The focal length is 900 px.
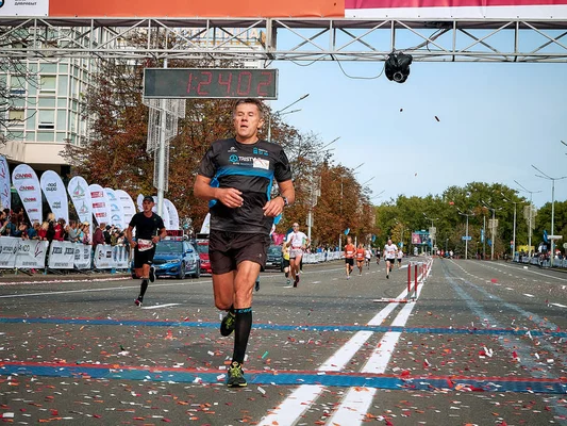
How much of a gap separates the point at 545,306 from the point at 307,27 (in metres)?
7.93

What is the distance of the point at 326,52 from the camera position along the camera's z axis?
65.6 feet

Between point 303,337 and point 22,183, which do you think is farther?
point 22,183

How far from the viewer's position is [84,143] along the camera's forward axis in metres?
52.4

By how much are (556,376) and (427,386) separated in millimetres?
1470

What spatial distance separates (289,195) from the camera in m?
7.21

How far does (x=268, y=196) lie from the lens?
23.6 feet

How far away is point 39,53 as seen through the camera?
829 inches

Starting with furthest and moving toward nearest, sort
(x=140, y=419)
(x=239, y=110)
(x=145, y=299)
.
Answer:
(x=145, y=299), (x=239, y=110), (x=140, y=419)

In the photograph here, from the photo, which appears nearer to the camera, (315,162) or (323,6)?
(323,6)

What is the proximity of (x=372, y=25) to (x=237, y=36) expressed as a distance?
3.11 meters

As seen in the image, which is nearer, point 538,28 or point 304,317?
point 304,317

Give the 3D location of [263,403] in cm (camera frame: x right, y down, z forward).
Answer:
(-13, 125, 593)

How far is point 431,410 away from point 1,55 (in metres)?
17.5

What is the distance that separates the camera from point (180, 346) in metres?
9.09

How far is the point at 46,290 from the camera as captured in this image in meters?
19.7

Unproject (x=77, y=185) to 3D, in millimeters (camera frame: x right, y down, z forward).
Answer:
(-7637, -1004, 33370)

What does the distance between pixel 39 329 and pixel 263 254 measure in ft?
14.5

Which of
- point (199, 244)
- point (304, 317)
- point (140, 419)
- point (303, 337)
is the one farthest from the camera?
point (199, 244)

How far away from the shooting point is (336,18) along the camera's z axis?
19.4 metres

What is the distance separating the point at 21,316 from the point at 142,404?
270 inches

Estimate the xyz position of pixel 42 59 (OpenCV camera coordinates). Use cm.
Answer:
(-578, -368, 2157)

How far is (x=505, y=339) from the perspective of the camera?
1105 centimetres
